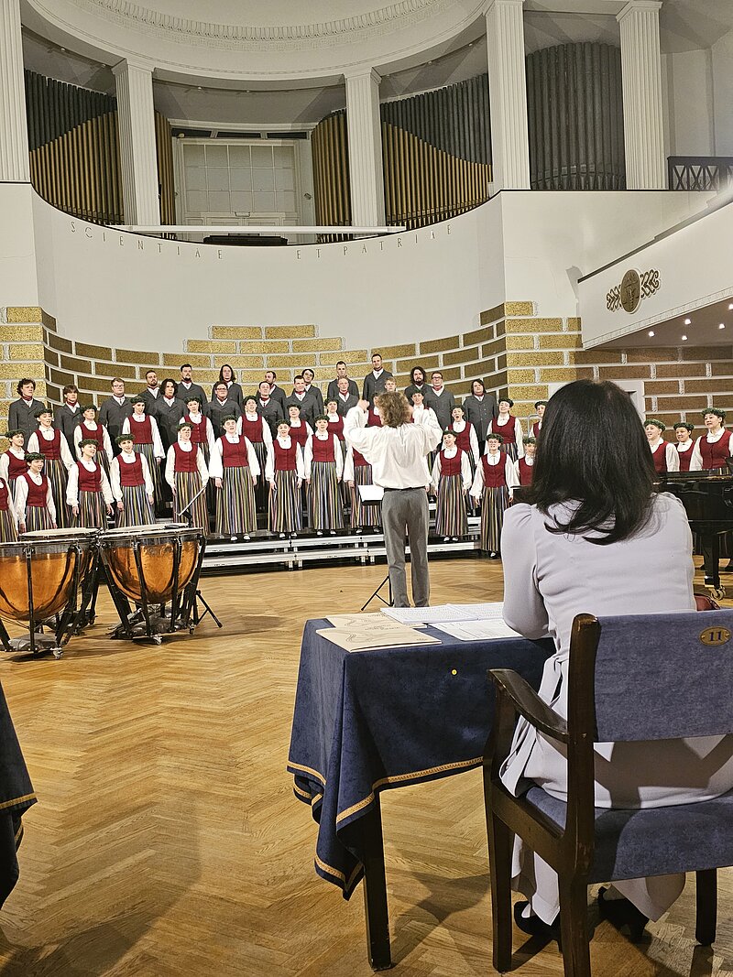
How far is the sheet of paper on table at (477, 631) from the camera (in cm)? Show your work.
Edge pixels: (434, 626), (520, 635)
Actual size ≈ 18.1 cm
Size in pixels = √((520 − 434)² + (635 − 626)²) = 86 px
Focal length ≈ 920 px
Distance from the camera = focal length × actual size ÷ size in pixels = 920 × 18.1 ÷ 86 = 193.6 cm
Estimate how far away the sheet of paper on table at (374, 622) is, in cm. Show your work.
Edge pixels: (334, 627), (422, 622)
Actual size ≈ 19.6 cm
Size in pixels = √((422 − 334)² + (627 − 622)²) = 88 px
Distance from the camera = focal length × actual size ÷ size in pixels = 920 × 19.6 ÷ 88 = 204.9 cm
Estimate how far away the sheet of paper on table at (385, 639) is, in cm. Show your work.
Edge pixels: (326, 640), (437, 639)
Actual size ≈ 22.0 cm
Size in pixels = √((437 − 326)² + (640 − 639)²) = 111 px
Distance from the camera = focal length × actual size ÷ size in pixels = 920 × 22.0 ÷ 111 = 182.3 cm
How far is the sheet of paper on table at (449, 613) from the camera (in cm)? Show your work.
Edge pixels: (383, 613), (502, 607)
Actual size ≈ 27.7 cm
Size in pixels = √((502 − 383)² + (613 − 607)²) = 119 px
Distance from the camera = focal length × actual size ÷ size in pixels = 920 × 27.7 ÷ 119 = 214.2 cm
